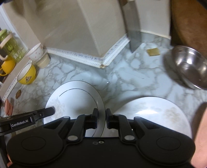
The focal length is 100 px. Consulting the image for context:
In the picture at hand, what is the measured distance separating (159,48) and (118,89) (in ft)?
0.86

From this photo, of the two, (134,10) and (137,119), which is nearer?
(137,119)

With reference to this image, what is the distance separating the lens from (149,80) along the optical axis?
0.26m

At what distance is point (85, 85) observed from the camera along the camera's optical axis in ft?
0.62

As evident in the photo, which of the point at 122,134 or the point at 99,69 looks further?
the point at 99,69

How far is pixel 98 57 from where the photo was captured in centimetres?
25.7

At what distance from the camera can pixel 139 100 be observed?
0.661ft

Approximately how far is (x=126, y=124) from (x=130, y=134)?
0.69 inches

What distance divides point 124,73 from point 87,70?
0.13m

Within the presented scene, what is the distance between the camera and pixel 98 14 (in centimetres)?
17.7

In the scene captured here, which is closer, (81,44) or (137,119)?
(137,119)

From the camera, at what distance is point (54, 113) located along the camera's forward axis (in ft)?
0.59

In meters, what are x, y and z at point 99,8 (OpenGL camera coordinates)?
(-0.005, 0.186, -0.167)

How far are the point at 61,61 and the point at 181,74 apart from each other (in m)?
0.48

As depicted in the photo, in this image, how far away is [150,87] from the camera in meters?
0.25

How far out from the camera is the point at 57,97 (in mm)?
196

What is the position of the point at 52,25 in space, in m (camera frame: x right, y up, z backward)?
(-0.165, 0.208, -0.244)

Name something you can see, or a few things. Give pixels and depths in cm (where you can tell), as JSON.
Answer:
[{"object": "yellow bowl", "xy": [26, 76], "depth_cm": 37.5}, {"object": "beige cup", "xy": [43, 60], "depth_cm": 45.2}, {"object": "steel bowl", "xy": [187, 67]}, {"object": "floral white bowl", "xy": [35, 52], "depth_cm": 38.0}]
